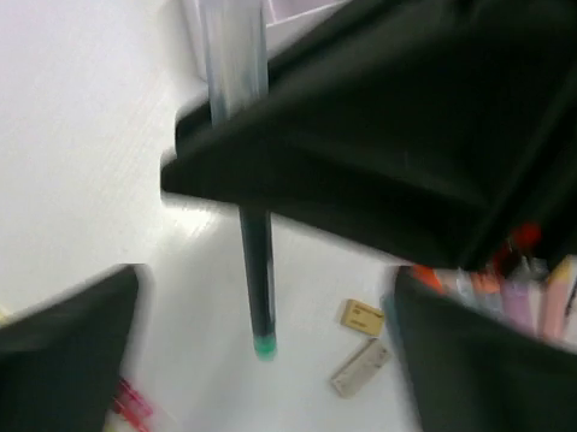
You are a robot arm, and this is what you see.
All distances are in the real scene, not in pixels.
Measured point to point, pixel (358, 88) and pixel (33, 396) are 89 millimeters apart.
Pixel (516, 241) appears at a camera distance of 113 millimeters.
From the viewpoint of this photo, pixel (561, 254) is 109 millimeters away.
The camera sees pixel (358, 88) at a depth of 100 millimeters.
